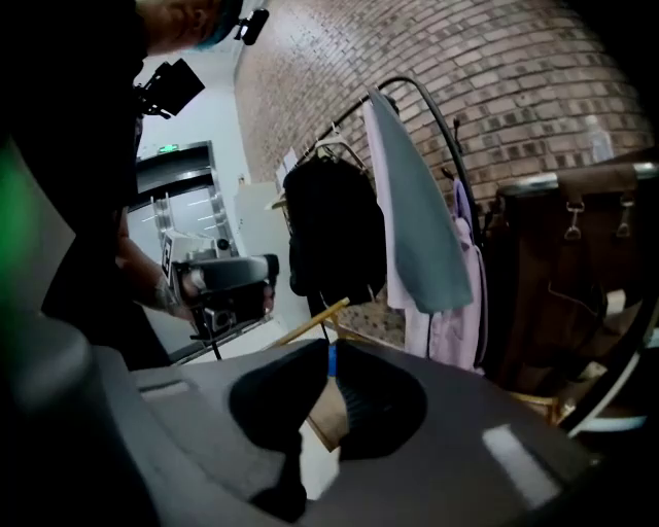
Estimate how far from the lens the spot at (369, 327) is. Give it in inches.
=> 49.9in
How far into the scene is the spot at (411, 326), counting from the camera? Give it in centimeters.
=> 48.3cm
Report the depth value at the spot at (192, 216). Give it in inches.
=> 75.0in
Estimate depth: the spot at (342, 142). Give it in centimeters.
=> 55.6cm
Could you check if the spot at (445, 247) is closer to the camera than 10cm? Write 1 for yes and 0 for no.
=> 0
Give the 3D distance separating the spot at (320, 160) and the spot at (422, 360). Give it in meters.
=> 0.716m
